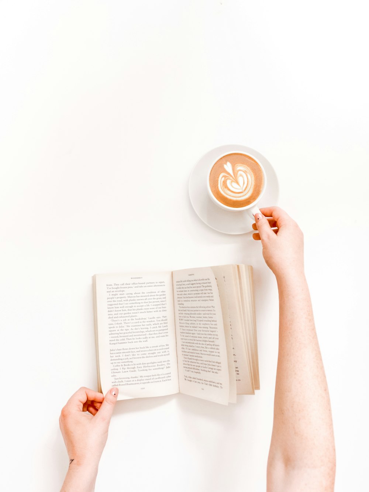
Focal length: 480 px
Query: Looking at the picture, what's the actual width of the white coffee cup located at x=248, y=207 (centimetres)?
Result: 9.0
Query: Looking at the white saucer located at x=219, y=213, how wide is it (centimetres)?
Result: 14.0
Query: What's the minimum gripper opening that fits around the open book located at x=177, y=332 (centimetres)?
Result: 24.2
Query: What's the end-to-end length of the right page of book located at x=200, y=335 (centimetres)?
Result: 19.8
